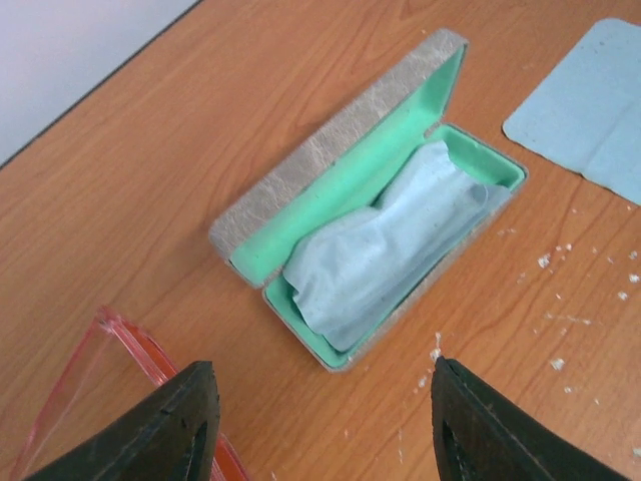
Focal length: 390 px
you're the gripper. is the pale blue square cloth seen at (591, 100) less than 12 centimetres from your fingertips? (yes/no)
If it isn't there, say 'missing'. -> no
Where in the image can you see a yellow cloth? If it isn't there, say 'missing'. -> missing
